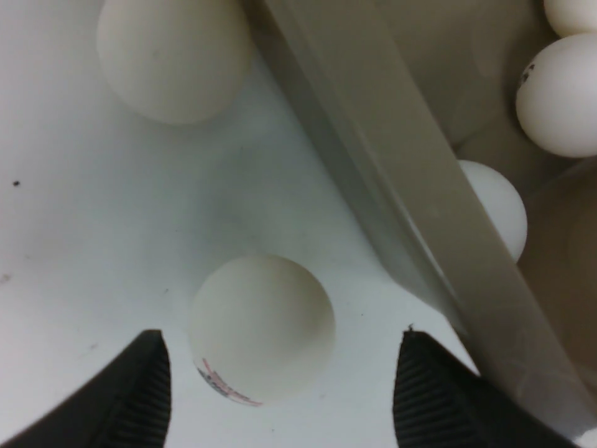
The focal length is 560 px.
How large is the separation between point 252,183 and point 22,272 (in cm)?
6.9

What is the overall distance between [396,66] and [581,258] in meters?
0.111

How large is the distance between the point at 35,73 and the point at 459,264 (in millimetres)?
128

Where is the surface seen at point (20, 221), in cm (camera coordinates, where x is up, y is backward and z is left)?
(0.1, -14.9, 7.5)

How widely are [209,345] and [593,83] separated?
0.140 m

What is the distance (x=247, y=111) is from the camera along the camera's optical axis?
17.2 centimetres

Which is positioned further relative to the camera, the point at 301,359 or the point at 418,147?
the point at 301,359

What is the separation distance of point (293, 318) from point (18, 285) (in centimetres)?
7.6

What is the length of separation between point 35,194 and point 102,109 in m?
0.030

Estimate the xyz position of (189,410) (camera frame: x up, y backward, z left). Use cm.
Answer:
(-5.4, -16.1, 3.1)

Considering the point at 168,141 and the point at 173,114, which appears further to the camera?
the point at 168,141

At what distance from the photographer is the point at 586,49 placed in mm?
179

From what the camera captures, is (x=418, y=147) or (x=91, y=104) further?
(x=91, y=104)

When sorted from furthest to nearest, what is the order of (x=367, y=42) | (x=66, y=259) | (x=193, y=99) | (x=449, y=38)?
(x=449, y=38) → (x=66, y=259) → (x=193, y=99) → (x=367, y=42)

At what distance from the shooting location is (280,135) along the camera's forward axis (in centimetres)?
17.4

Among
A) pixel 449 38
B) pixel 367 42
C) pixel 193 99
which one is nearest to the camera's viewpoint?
pixel 367 42

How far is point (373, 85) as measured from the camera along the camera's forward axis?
0.080 m

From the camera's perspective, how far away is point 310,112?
0.518ft

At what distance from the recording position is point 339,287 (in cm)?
17.7

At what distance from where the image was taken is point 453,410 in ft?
0.287

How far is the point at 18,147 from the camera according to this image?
0.151 meters

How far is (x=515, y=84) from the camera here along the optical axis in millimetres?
203

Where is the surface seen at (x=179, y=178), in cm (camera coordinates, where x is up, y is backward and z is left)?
(1.4, -16.4, 3.5)
